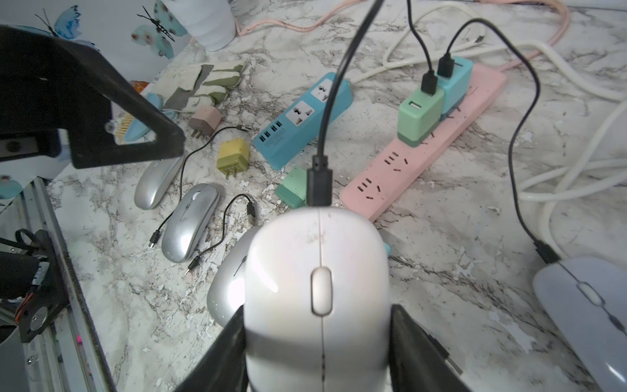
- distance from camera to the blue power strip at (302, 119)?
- roughly 31 centimeters
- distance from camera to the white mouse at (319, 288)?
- roughly 7 centimeters
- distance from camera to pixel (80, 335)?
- roughly 30 centimeters
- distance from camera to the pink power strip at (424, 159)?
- roughly 23 centimeters
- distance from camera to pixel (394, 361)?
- roughly 8 centimeters
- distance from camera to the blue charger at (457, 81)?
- roughly 21 centimeters
